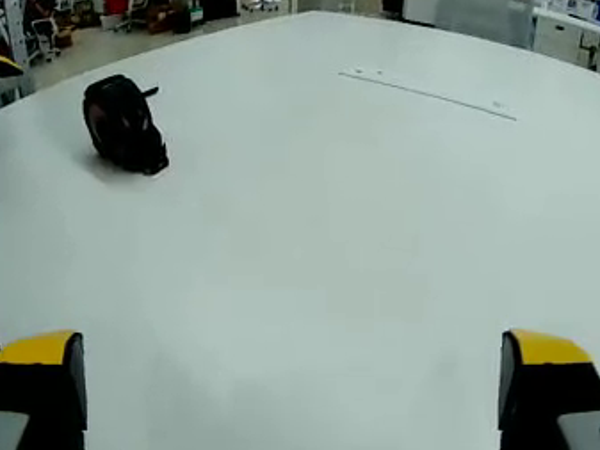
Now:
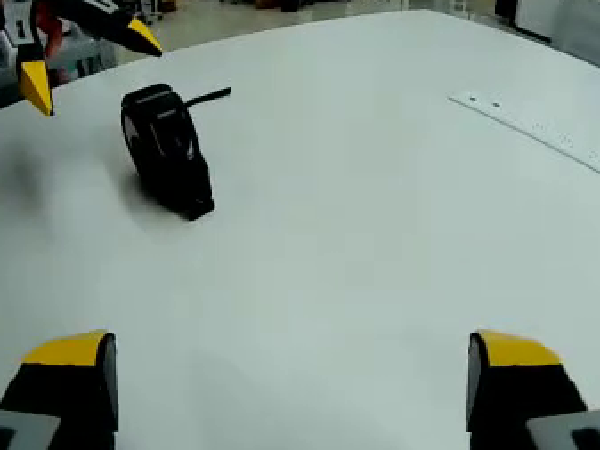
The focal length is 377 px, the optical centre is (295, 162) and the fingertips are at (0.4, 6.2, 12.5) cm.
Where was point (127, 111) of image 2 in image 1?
[91, 99]
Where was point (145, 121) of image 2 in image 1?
[110, 101]
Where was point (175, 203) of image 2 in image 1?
[139, 169]
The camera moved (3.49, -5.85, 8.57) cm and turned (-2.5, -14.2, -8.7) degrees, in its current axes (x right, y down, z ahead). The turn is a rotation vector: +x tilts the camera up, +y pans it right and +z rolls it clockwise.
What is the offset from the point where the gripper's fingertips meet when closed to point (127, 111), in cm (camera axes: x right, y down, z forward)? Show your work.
Same point in image 1: (91, 99)
Lens distortion: too large to triangulate
Estimated depth ≈ 27.0 cm
Right of the camera ≈ -13.0 cm
Down from the camera ≈ -4.0 cm
From the fingertips = (right, down, depth) - fingertips = (-13.0, -4.0, 27.0) - (0.4, 6.2, 12.5) = (-13.4, -10.2, 14.5) cm
Is that point where the fingertips would close? no
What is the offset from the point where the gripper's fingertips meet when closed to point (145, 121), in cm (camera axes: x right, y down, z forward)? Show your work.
Same point in image 1: (110, 101)
Lens distortion: too large to triangulate
Estimated depth ≈ 26.0 cm
Right of the camera ≈ -11.0 cm
Down from the camera ≈ -3.0 cm
From the fingertips = (right, down, depth) - fingertips = (-11.0, -3.0, 26.0) - (0.4, 6.2, 12.5) = (-11.4, -9.2, 13.5) cm
Is that point where the fingertips would close? no
